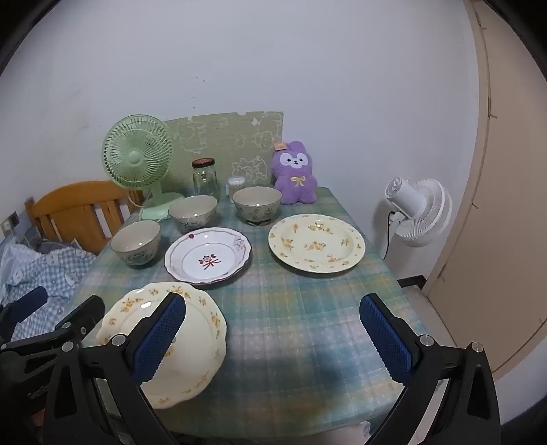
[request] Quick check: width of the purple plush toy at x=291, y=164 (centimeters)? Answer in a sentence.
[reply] The purple plush toy at x=291, y=164 measures 11.7 cm across.
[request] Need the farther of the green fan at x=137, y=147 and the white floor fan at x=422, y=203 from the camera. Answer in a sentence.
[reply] Of the two, the green fan at x=137, y=147 and the white floor fan at x=422, y=203, the farther is the white floor fan.
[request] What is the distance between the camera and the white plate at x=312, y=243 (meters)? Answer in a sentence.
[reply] The white plate at x=312, y=243 sits 0.470 m from the camera.
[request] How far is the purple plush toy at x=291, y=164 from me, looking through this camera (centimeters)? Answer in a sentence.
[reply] In this image, the depth of the purple plush toy at x=291, y=164 is roughly 63.0 cm.
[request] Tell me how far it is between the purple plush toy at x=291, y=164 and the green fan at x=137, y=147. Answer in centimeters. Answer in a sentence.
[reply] Going straight from the purple plush toy at x=291, y=164 to the green fan at x=137, y=147 covers 45.2 cm.
